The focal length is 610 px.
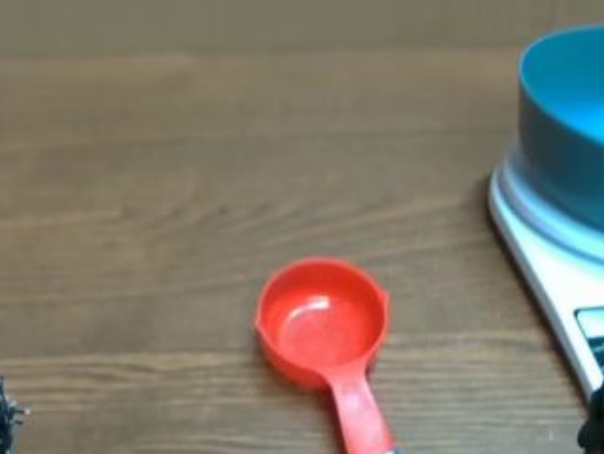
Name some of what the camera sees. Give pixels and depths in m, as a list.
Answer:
- scoop (320, 321): 0.331 m

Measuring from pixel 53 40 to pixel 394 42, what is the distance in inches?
13.33

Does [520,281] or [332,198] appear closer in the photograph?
[520,281]

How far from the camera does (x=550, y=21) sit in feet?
2.015

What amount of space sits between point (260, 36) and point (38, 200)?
287mm

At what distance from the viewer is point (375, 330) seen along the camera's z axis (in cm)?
31.0

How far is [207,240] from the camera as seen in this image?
391 mm

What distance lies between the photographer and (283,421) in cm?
29.4

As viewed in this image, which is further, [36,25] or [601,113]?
[36,25]

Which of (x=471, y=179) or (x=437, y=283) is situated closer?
(x=437, y=283)

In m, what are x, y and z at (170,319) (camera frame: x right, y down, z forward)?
(-0.072, 0.050, 0.341)

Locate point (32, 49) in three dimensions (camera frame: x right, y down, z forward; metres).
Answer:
(-0.265, -0.175, 0.595)

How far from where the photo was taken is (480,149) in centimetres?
47.1

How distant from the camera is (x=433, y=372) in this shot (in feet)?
1.035

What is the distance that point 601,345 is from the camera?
0.303 metres

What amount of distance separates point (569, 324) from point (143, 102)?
38.2 centimetres

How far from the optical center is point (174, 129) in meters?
0.494

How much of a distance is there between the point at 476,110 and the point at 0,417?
1.595 ft
